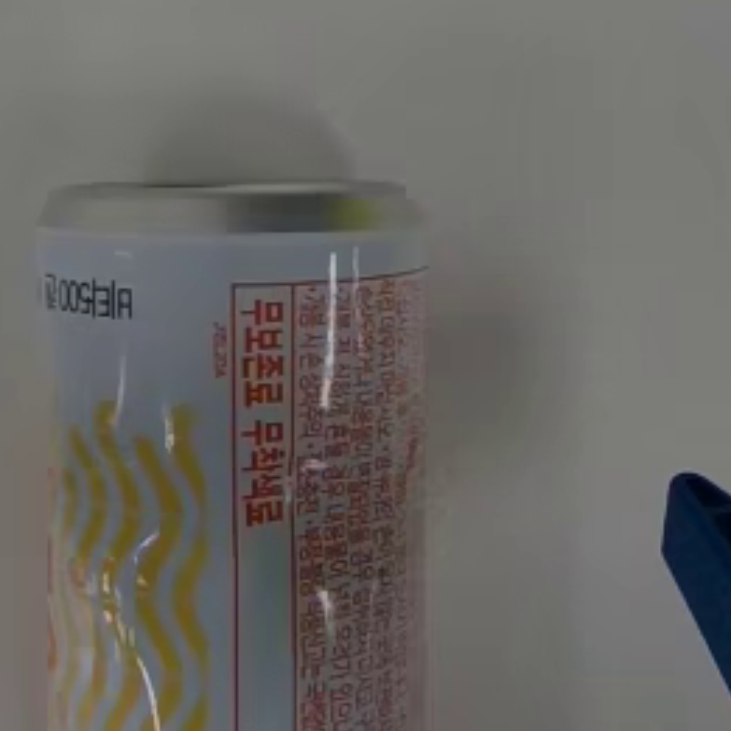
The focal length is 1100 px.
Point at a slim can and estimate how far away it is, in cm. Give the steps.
Location: (233, 575)
Edges: (51, 640), (418, 635)
Span in the image = √((418 − 51)² + (640 − 635)²) = 367 px
Real span ≈ 4.6 cm
Distance = focal length × real span ÷ span in the image = 1100 × 4.6 ÷ 367 = 13.8 cm
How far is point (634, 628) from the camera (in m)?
0.182
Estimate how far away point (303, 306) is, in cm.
12.6
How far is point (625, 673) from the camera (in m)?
0.183
